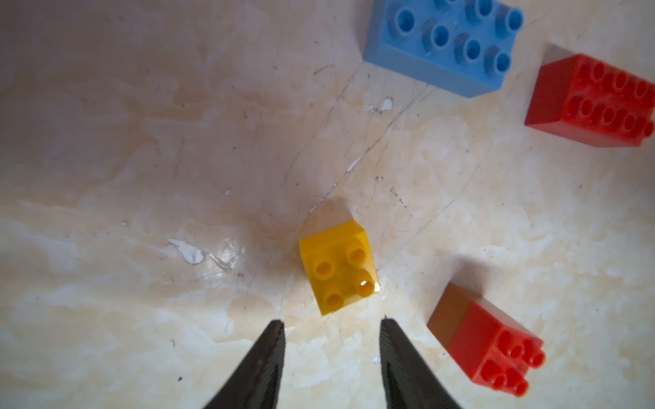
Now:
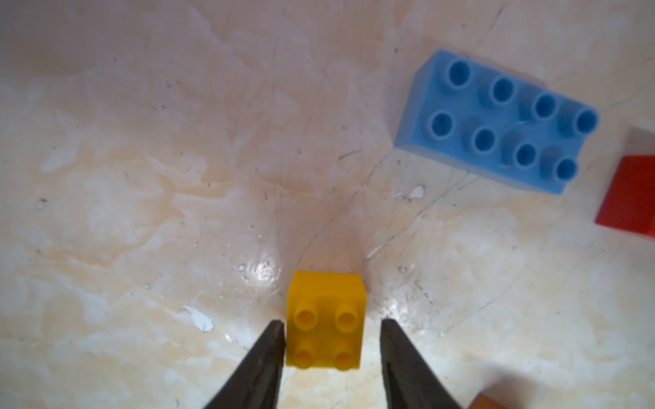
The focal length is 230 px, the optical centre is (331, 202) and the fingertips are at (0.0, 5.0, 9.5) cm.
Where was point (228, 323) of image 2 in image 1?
[219, 251]
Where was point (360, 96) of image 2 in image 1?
[328, 10]
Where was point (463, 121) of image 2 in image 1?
[423, 22]
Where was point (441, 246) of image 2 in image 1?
[410, 154]
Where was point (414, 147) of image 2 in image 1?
[383, 52]
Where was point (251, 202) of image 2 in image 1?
[230, 123]
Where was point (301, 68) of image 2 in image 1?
out of view
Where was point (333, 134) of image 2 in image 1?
[307, 48]
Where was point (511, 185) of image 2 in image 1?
[463, 90]
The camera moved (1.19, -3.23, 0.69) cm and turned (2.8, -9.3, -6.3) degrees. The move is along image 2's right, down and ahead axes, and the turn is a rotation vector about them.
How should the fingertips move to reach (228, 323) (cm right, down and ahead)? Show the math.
Same point in image 1: (219, 251)
Lens distortion: small
Without the rotation = (219, 251) rotated by (-2.8, 9.3, 6.3) degrees = (256, 249)
Parallax in y = 249 - 323 = -74 px
Pixels from centre = 249 - 202 = 47 px
Depth = (focal length × move down - pixels from centre × move ahead) / parallax = (230 × (-3.23) - 47 × 0.69) / (-74) = (-742.9 - 32.43) / (-74) = -775.33 / (-74) = 10.5 cm
Right of the camera ≈ -4.7 cm
Down from the camera ≈ 5.2 cm
From the fingertips = (right, down, depth) - fingertips = (-4.7, 5.2, 10.5) - (0.0, 5.0, 9.5) = (-4.7, 0.2, 1.0) cm
Between the fingers? maybe
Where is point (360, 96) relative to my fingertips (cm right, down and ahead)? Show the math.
Same point in image 1: (328, 10)
Lens distortion: small
Without the rotation = (328, 10) rotated by (-2.8, 9.3, 6.3) degrees = (385, 28)
Parallax in y = 28 - 96 = -68 px
Pixels from centre = 28 - 202 = -174 px
Depth = (focal length × move down - pixels from centre × move ahead) / parallax = (230 × (-3.23) - (-174) × 0.69) / (-68) = (-742.9 - (-120.06)) / (-68) = -622.84 / (-68) = 9.2 cm
Right of the camera ≈ 1.1 cm
Down from the camera ≈ -3.9 cm
From the fingertips = (right, down, depth) - fingertips = (1.1, -3.9, 9.2) - (0.0, 5.0, 9.5) = (1.1, -8.9, -0.3) cm
Between the fingers? no
